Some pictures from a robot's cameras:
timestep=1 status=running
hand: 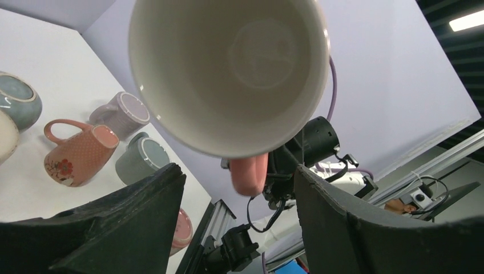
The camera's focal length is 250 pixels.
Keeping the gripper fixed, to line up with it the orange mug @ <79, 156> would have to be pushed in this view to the right.
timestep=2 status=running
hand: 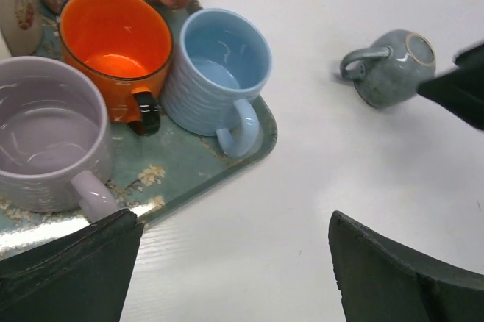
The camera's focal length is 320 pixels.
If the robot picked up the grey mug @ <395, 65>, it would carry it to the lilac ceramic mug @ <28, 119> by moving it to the left in the frame.
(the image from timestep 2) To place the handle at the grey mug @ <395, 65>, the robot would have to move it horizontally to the right in the image.
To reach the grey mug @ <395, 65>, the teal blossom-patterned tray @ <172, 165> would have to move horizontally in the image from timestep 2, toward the right.
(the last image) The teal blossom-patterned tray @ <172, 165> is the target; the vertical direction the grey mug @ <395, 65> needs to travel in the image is down.
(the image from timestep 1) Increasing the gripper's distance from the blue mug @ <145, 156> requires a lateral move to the right.
